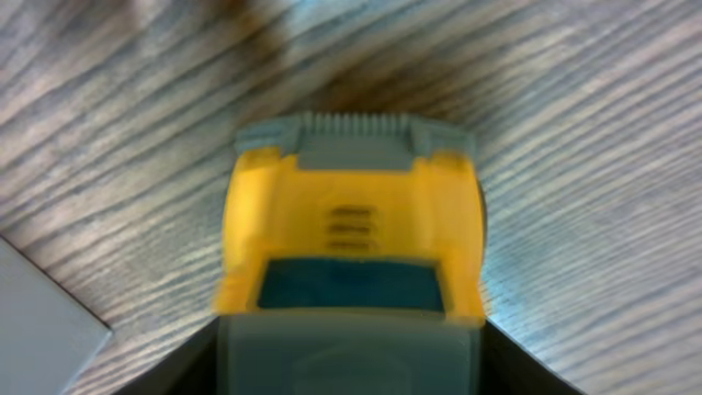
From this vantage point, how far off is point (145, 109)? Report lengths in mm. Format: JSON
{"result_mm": 103}

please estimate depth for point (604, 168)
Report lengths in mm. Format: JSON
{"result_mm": 108}

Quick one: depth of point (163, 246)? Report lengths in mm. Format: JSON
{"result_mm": 122}

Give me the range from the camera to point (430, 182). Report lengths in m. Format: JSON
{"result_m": 0.075}

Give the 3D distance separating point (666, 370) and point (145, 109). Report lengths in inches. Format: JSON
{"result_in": 8.4}

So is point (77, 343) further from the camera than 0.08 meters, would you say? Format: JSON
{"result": true}

